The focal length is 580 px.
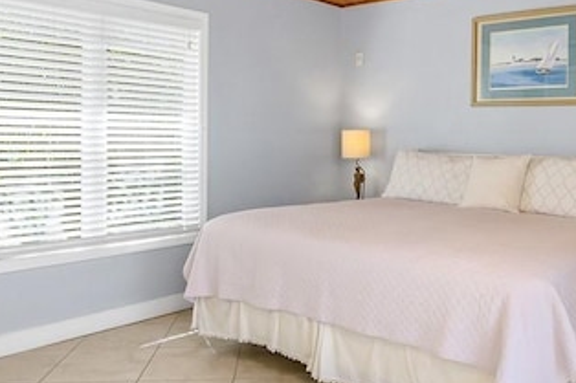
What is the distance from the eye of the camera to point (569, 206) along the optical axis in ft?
10.9

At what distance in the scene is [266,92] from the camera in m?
4.53

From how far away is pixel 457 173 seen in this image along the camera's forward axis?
3938mm

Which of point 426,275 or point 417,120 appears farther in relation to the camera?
point 417,120

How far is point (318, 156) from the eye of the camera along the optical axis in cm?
499

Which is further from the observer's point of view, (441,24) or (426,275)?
(441,24)

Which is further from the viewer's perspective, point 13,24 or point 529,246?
point 13,24

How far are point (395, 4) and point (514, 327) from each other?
334 cm

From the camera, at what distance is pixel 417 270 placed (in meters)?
2.34

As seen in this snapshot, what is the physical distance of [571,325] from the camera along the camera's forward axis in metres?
2.12

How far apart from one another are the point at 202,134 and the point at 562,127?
250 cm

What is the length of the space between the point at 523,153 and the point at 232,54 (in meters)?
2.24

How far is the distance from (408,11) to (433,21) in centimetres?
26

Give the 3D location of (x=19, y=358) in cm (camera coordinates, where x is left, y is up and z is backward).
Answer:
(139, -86, -337)

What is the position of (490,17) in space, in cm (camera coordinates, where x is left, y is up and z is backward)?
(-150, 129, -404)

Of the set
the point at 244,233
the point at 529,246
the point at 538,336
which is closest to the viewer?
the point at 538,336

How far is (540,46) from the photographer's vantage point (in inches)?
150

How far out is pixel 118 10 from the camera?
3.64 m

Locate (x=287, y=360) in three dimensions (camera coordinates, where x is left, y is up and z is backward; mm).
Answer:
(-14, -901, -3271)

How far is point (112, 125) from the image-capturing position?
146 inches

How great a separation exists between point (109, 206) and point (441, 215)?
2034mm

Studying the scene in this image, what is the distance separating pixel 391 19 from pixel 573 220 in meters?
2.35

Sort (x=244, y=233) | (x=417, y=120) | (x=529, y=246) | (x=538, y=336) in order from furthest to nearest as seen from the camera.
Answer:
(x=417, y=120), (x=244, y=233), (x=529, y=246), (x=538, y=336)
